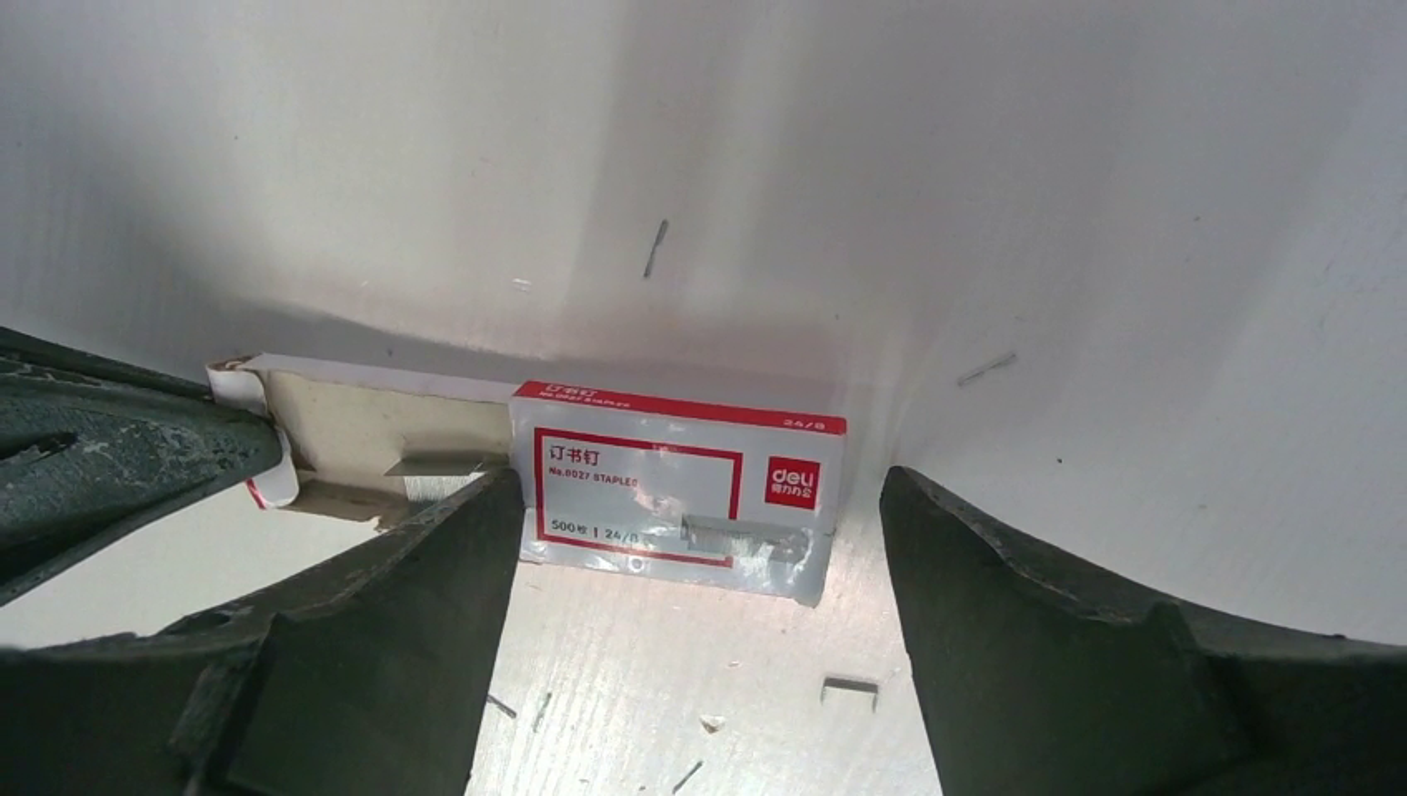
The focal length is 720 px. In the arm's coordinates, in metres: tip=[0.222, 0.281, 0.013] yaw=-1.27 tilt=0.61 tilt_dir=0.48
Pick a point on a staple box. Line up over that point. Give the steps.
Staple box: at (672, 471)
Spot straight below the gripper: (700, 480)
Offset right in the image ≈ -0.005 m
Offset up in the image ≈ 0.005 m
Image right, in the arm's axes = (cos(yaw), sin(yaw)) = (cos(-1.27), sin(-1.27)) = (0.296, -0.955)
Image up, in the arm's axes = (-sin(yaw), cos(yaw)) = (0.955, 0.296)
Move = offset right × image right + offset up × image up = -0.005 × (0.296, -0.955) + 0.005 × (0.955, 0.296) = (0.003, 0.006) m
New position = tip + move = (0.222, 0.281) + (0.003, 0.006) = (0.225, 0.287) m
Distance to move = √(0.003² + 0.006²) = 0.007 m
Lined up already (within 0.02 m)? 0.007 < 0.02, so yes
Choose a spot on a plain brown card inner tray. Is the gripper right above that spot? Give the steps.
Plain brown card inner tray: at (359, 422)
Spot straight below the gripper: (700, 480)
Offset right in the image ≈ -0.078 m
Offset up in the image ≈ 0.008 m
Image right, in the arm's axes = (cos(yaw), sin(yaw)) = (cos(-1.27), sin(-1.27)) = (0.296, -0.955)
Image up, in the arm's axes = (-sin(yaw), cos(yaw)) = (0.955, 0.296)
Move = offset right × image right + offset up × image up = -0.078 × (0.296, -0.955) + 0.008 × (0.955, 0.296) = (-0.015, 0.077) m
New position = tip + move = (0.222, 0.281) + (-0.015, 0.077) = (0.207, 0.358) m
Distance to move = √((-0.015)² + 0.077²) = 0.078 m
Lined up (within 0.02 m)? 0.078 ≥ 0.02, so no
